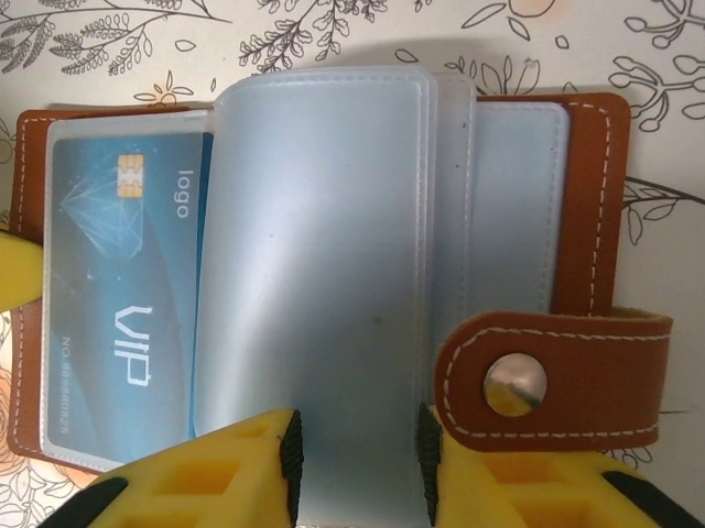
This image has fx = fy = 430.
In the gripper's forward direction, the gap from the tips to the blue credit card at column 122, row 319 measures 25 millimeters.
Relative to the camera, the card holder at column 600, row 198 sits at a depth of 80 millimeters.
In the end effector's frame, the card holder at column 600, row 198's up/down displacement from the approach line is 49 millimeters up.
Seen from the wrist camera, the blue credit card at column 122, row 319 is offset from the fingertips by 61 millimeters left.
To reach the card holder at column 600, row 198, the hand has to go right.
